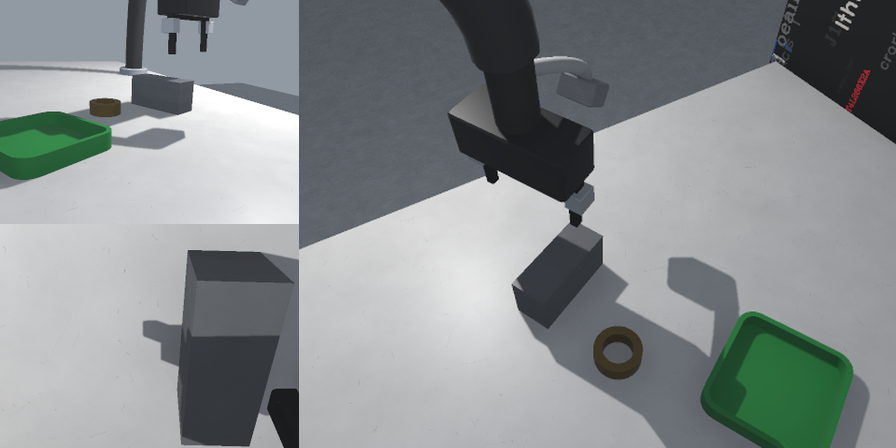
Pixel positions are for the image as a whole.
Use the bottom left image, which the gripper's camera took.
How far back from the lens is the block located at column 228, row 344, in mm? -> 146 millimeters
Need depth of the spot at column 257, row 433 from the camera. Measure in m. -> 0.251 meters
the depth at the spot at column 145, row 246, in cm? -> 17.7 centimeters
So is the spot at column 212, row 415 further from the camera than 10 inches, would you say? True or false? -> false
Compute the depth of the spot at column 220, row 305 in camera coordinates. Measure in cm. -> 13.7 centimeters
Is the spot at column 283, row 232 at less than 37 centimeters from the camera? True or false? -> true
